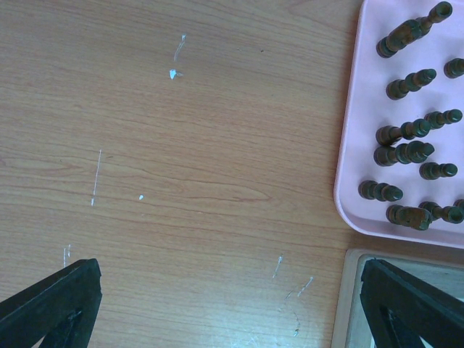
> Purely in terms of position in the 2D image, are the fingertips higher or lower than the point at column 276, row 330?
Higher
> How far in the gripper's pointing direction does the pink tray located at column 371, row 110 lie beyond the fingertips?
172 millimeters
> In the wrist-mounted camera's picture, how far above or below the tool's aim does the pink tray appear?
Up by 20 millimeters
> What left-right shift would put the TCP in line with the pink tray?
Right by 120 millimeters
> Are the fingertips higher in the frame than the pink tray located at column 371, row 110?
No
